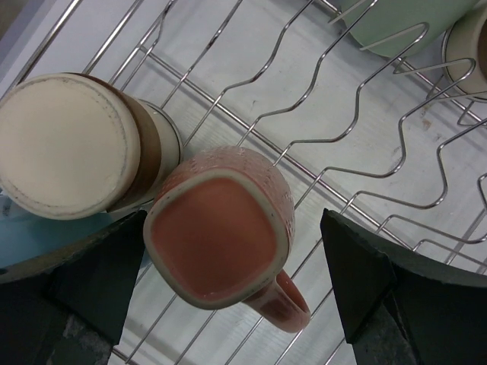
Question: To spot the beige-and-brown cup @ <68, 144> near the beginning of an edge-to-edge sweep of the photo, should the sweep begin at the right or left edge?
Answer: left

Question: From the viewpoint of someone facing the lens, which side is the beige-and-brown cup @ <68, 144> on when compared to the salmon-pink mug @ <221, 236>, right or left?
Answer: right

Question: If the photo is flipped horizontally, on which side of the light blue cup @ <38, 239> would the salmon-pink mug @ <221, 236> appear: right or left?
Answer: left

Question: If you stood in front of the camera, facing it, which way, left or right, would you turn your head to look straight at the light blue cup @ <38, 239>?
Answer: right

